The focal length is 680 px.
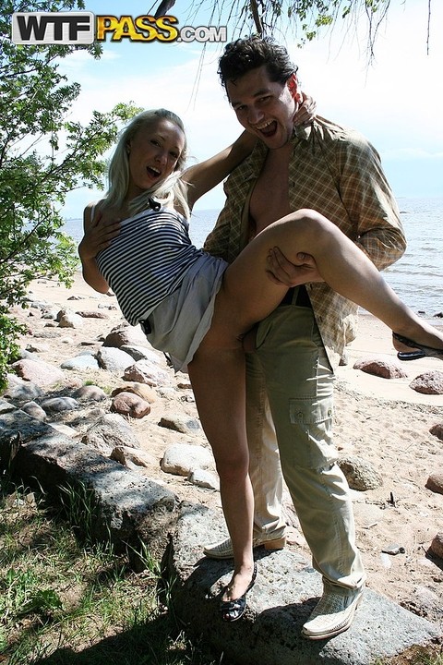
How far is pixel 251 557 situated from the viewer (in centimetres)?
283

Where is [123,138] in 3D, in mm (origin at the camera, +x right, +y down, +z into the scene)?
(-420, -831, 2910)

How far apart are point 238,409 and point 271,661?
3.11ft

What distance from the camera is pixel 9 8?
164 inches

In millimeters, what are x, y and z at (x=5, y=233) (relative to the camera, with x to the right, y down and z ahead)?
(-1328, -609, 4176)

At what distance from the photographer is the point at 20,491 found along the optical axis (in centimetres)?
378

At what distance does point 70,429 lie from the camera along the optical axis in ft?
16.2

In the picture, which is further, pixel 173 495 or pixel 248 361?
pixel 173 495

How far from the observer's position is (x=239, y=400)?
8.93 feet

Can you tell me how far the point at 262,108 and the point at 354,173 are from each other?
0.45m

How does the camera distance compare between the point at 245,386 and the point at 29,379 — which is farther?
the point at 29,379

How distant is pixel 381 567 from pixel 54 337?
6034mm

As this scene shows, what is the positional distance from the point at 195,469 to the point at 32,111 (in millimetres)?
2513

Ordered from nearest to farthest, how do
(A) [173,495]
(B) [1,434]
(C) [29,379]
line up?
(A) [173,495] → (B) [1,434] → (C) [29,379]

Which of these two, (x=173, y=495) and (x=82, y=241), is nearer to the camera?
(x=82, y=241)

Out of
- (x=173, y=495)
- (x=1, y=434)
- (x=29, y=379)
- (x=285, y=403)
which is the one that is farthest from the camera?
(x=29, y=379)

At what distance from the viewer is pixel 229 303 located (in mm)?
2582

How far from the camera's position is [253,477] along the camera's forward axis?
298 cm

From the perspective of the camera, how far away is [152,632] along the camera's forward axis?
2.75 metres

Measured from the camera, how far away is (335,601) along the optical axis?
2527mm

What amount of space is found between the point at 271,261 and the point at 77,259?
253 centimetres

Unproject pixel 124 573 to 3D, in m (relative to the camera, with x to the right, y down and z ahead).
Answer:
(-0.45, 1.11, 3.15)

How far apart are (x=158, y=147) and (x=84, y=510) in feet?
5.95
